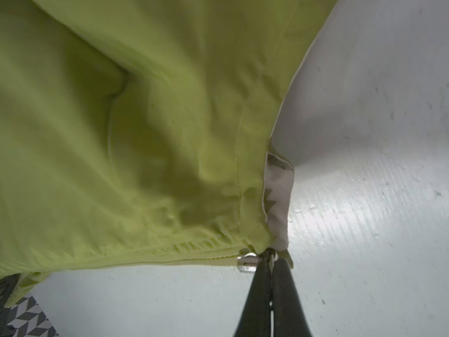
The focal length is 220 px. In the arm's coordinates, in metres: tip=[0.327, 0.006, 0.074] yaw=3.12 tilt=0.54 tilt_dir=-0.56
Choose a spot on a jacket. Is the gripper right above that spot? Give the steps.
Jacket: pixel (135, 119)
Where the gripper would land: (290, 217)
Gap right in the picture ≈ -0.082 m
Gap up in the picture ≈ 0.059 m
Picture right, in the arm's axes = (cos(yaw), sin(yaw)) = (cos(3.12), sin(3.12)) = (-1.000, 0.022)
Picture up, in the arm's axes = (-sin(yaw), cos(yaw)) = (-0.022, -1.000)
Move = gap right × picture right + gap up × picture up = -0.082 × (-1.000, 0.022) + 0.059 × (-0.022, -1.000) = (0.081, -0.061) m
Target = tip + move = (0.327, 0.006) + (0.081, -0.061) = (0.408, -0.055) m
Length of the move = √(0.081² + (-0.061)²) = 0.101 m
Lined up (within 0.02 m)? 0.101 ≥ 0.02, so no
